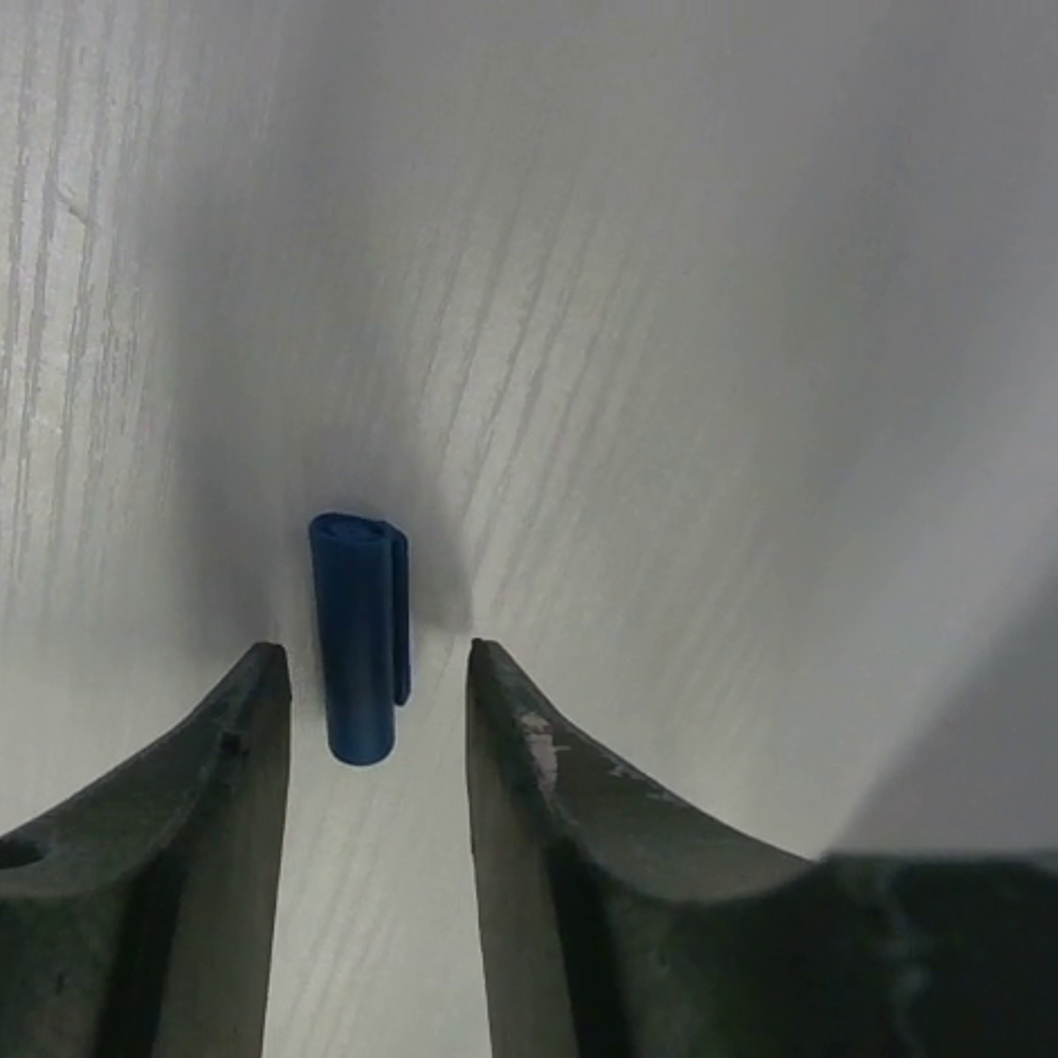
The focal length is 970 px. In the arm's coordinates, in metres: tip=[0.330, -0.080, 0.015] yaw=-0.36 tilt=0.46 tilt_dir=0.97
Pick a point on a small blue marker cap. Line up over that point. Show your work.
Small blue marker cap: pixel (356, 544)
Where the gripper would land: (375, 663)
Gap right in the picture: about -0.002 m
Gap up in the picture: about 0.020 m
Picture right, in the arm's axes = (cos(yaw), sin(yaw)) = (cos(-0.36), sin(-0.36)) = (0.936, -0.352)
Picture up, in the arm's axes = (-sin(yaw), cos(yaw)) = (0.352, 0.936)
Move = gap right * picture right + gap up * picture up = -0.002 * (0.936, -0.352) + 0.020 * (0.352, 0.936) = (0.005, 0.019) m
New position = tip + move = (0.330, -0.080) + (0.005, 0.019) = (0.335, -0.061) m
Length of the move = sqrt(0.005^2 + 0.019^2) = 0.01965 m
Lined up before moving (within 0.02 m)? 0.01965 < 0.02, so yes
